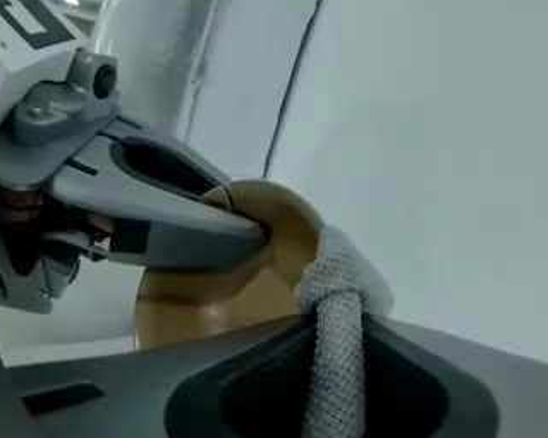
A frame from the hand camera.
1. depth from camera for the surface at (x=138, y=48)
353 mm
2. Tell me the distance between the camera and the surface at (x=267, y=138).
531 mm
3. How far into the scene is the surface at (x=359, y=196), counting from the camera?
367 mm
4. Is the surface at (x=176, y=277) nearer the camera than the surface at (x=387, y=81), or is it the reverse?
The surface at (x=176, y=277)
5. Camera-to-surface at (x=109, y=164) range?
110 mm
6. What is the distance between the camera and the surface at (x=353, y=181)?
377 mm
